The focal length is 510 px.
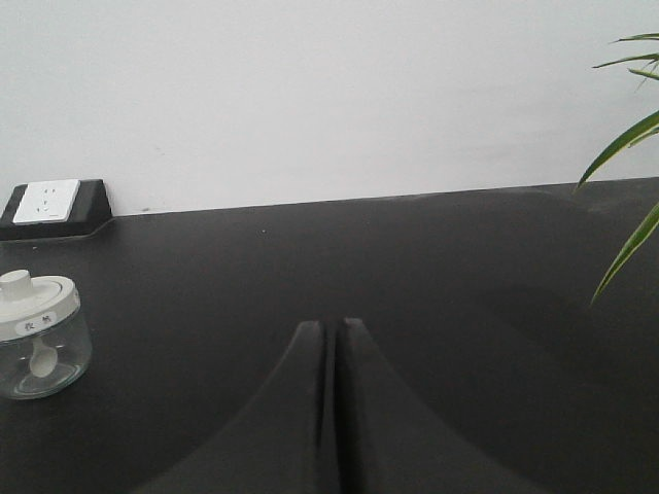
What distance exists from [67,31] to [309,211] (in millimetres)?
452

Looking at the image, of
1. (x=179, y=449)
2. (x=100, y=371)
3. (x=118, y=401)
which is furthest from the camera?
(x=100, y=371)

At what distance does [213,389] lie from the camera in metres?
0.414

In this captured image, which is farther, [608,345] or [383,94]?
[383,94]

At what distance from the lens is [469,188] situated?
86.5 centimetres

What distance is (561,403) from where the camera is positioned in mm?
370

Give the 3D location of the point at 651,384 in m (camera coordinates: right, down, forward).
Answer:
(0.241, 0.115, 0.381)

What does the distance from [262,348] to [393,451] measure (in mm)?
407

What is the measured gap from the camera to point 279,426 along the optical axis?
75 millimetres

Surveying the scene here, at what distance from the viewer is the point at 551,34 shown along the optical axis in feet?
2.546

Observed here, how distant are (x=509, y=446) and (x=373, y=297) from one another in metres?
0.222

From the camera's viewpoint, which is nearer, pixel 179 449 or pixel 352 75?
pixel 179 449

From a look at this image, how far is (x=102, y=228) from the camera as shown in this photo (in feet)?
2.702

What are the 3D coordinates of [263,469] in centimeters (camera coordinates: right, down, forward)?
(-0.8, 3.0, 6.4)

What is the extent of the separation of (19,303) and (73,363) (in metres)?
0.067

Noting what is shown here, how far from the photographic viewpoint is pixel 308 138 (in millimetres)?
832

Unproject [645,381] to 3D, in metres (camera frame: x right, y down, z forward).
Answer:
(0.239, 0.114, 0.385)

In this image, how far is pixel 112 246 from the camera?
74.2 centimetres

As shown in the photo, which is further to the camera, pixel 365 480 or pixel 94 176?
pixel 94 176

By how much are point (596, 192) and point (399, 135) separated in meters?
0.323

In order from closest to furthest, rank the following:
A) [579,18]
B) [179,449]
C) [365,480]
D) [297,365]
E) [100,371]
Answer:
[365,480]
[297,365]
[179,449]
[100,371]
[579,18]

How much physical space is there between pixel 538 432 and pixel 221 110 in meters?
0.652

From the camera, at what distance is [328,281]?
1.904ft
